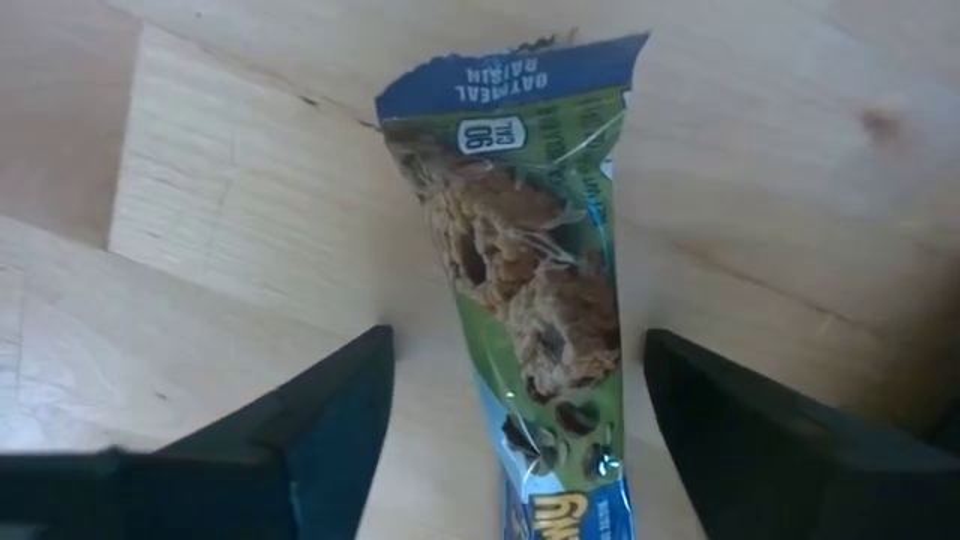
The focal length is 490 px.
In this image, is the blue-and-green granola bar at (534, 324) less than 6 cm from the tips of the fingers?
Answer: yes
